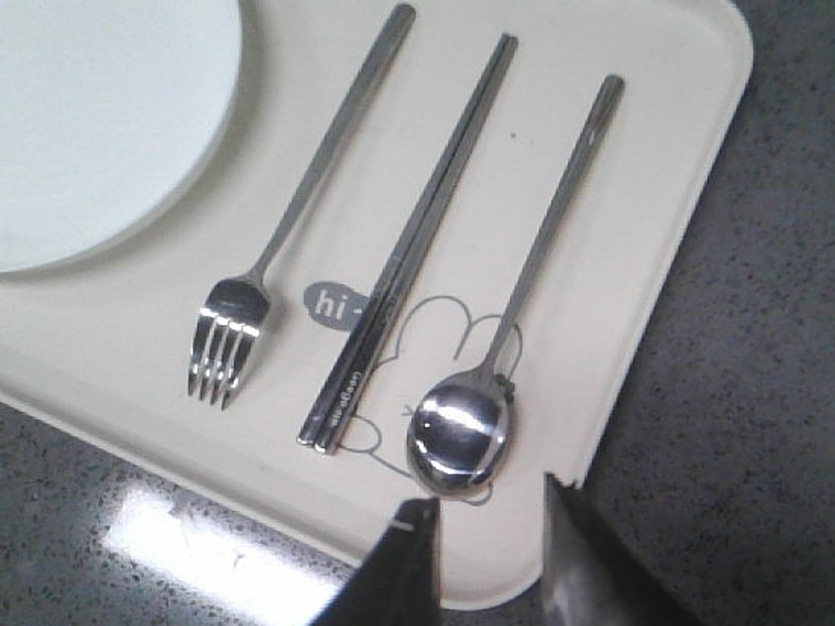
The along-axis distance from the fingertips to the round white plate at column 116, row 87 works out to 24 cm.
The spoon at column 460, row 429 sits 16 cm from the gripper's fingertips.
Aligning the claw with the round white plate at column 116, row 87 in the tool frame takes 16 cm to the left and 6 cm up.
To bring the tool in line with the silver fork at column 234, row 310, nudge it left.
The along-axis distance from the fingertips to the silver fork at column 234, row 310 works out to 17 cm.
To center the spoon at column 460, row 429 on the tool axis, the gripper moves 1 cm to the left and 5 cm down.
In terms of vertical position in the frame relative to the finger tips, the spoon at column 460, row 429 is further up.
